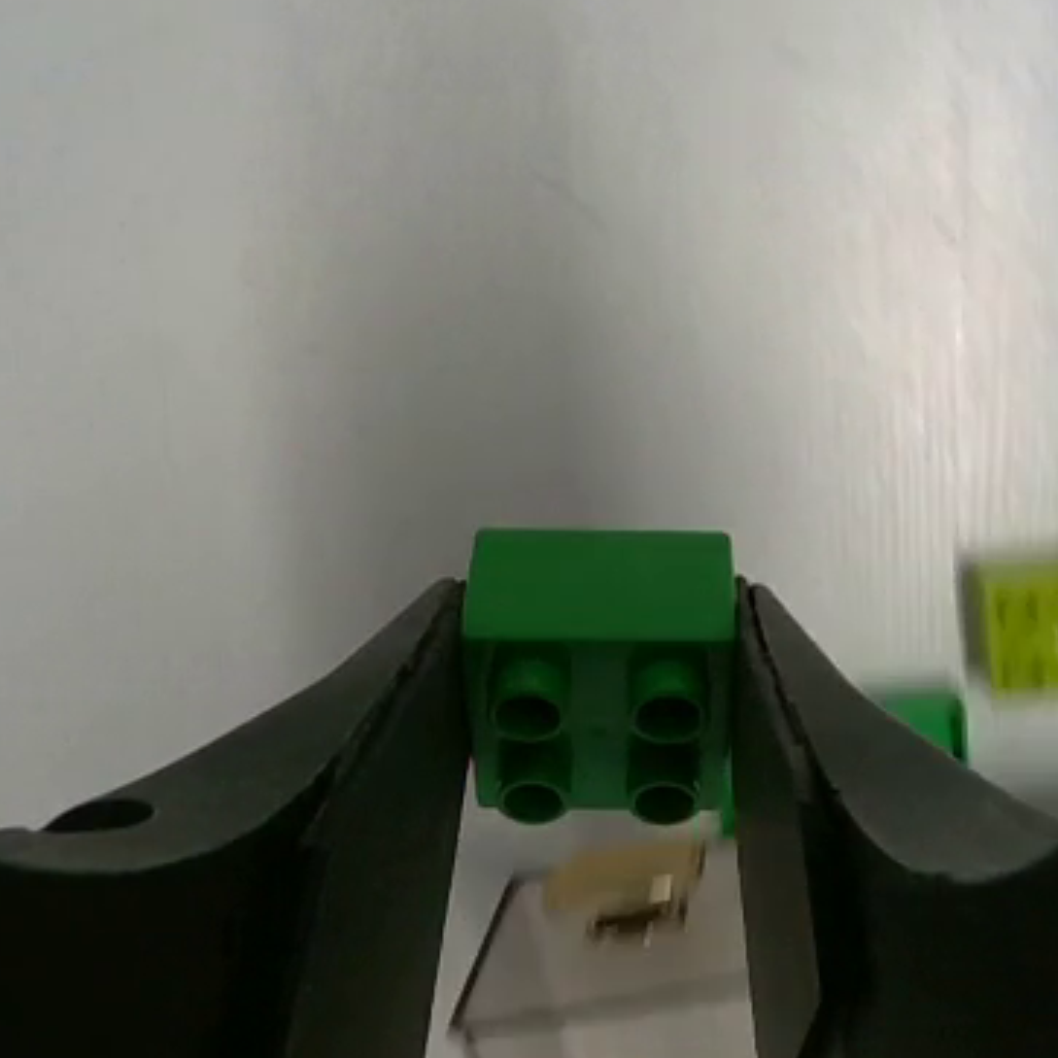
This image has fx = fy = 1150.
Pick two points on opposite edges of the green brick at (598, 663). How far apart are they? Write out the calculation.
Real size: about 3.5 cm
Opposite edges: (596, 809), (600, 533)
Size in pixels = sqrt((600 - 596)^2 + (809 - 533)^2) = 276 px
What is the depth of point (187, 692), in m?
0.309
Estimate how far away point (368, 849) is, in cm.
8.7
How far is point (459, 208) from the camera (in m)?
0.281
